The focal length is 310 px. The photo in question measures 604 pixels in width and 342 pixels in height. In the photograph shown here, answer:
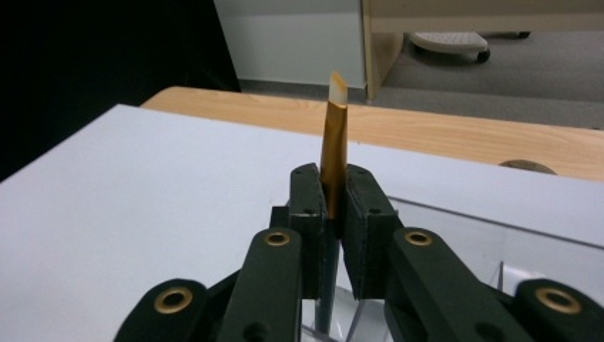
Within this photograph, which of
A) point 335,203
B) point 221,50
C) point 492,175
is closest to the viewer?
point 335,203

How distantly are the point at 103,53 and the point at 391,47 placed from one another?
1292 millimetres

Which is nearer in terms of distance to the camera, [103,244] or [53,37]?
[103,244]

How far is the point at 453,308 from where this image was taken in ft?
0.164

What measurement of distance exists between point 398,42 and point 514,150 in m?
1.566

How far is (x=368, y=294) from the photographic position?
8.2cm

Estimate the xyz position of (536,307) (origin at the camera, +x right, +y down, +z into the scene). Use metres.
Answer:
(0.040, 0.023, 0.052)

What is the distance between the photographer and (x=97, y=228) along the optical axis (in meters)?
0.291

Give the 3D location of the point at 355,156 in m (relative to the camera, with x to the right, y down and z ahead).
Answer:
(0.052, -0.014, 0.299)

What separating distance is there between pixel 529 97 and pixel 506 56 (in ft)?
1.258

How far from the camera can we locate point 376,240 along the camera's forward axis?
78 mm

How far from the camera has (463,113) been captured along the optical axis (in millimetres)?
1268

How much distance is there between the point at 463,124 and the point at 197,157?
0.294m

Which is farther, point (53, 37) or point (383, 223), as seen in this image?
point (53, 37)

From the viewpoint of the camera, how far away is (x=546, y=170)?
268mm

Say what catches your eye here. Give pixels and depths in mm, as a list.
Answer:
- orange-tipped pen (332, 143): 96 mm

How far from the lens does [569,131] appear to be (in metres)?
0.296

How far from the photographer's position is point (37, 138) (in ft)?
3.443
